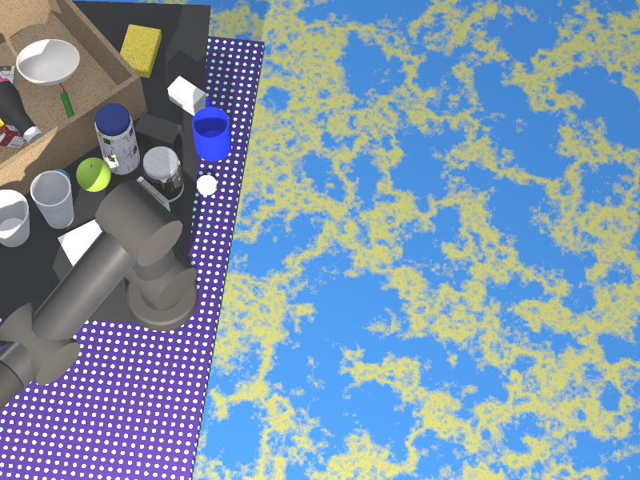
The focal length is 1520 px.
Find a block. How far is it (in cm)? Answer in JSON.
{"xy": [186, 95], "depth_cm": 275.3}
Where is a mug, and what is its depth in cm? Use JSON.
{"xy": [211, 133], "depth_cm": 276.1}
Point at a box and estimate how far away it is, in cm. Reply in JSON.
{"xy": [158, 133], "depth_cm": 270.9}
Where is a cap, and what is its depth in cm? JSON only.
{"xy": [206, 185], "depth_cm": 270.7}
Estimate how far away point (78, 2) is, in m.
2.89
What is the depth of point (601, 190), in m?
3.47
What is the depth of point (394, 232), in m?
3.43
